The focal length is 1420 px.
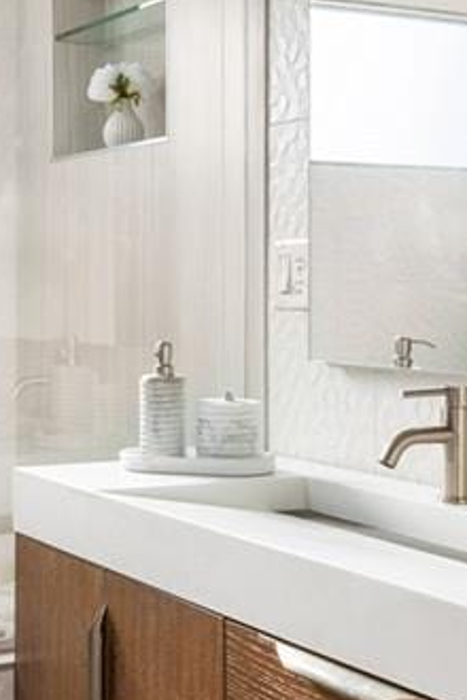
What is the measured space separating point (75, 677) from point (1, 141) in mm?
810

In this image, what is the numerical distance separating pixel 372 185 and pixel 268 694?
0.80 metres

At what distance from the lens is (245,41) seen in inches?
93.1

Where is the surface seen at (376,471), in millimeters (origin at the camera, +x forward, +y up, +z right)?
(2122, -178, 210)

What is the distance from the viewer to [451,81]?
1896 mm

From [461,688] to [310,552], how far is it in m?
0.30

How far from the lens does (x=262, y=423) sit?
243 centimetres

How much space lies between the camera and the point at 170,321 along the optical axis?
2369 mm

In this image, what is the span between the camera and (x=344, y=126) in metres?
2.14

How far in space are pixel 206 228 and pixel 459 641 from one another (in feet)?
3.96

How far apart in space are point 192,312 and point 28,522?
1.49 ft

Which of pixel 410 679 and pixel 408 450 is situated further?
pixel 408 450

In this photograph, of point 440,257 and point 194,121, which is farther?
point 194,121

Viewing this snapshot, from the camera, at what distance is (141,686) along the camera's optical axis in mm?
1868

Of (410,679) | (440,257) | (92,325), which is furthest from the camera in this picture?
(92,325)

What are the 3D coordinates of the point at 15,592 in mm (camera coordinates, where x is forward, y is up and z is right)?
(2244, -378, -340)

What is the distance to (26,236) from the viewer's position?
87.2 inches

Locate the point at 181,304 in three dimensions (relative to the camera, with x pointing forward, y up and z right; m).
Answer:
(2.37, 0.08, -0.09)

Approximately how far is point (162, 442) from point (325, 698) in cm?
73

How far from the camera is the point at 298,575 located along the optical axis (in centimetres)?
153

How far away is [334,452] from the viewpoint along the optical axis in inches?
87.7

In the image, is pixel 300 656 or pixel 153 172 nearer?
pixel 300 656

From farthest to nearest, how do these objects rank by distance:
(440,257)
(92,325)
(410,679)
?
(92,325) > (440,257) > (410,679)
